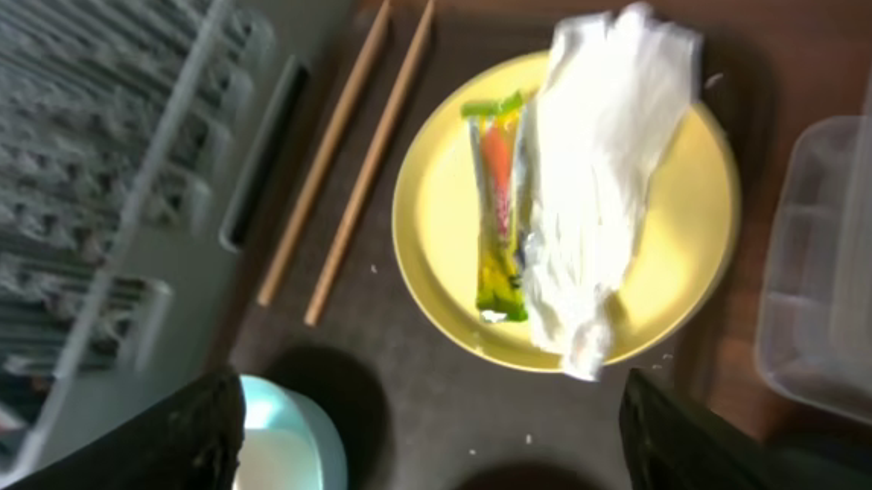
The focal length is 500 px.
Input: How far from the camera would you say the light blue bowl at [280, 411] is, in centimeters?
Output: 28.4 cm
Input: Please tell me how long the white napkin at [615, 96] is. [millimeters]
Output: 190 mm
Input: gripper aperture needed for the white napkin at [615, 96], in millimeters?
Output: 63 mm
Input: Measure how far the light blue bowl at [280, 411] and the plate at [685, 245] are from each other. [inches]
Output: 9.4 in
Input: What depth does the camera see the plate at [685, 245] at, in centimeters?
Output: 25.0 cm
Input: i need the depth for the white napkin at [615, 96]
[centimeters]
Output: 25.7 cm
